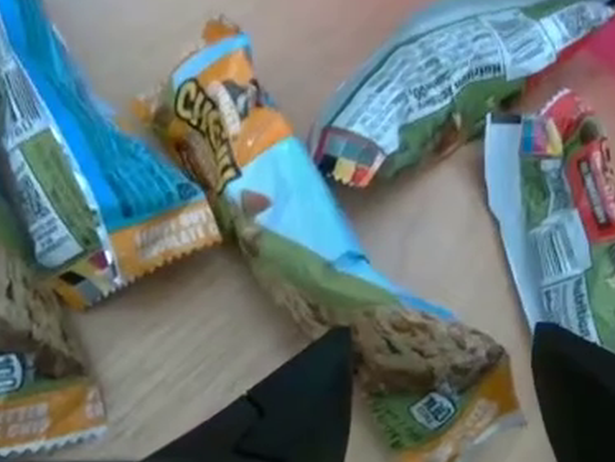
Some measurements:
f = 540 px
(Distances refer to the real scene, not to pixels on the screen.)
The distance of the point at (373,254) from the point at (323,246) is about 4.0 centimetres.
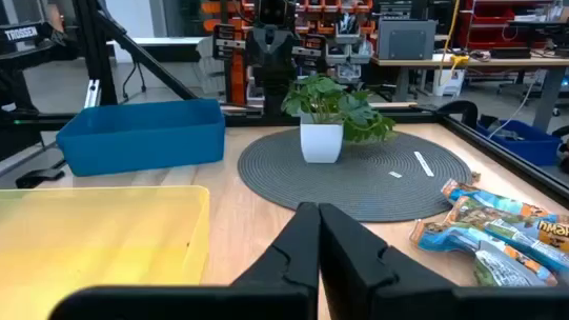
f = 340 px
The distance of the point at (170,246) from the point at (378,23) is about 226.8 centimetres.
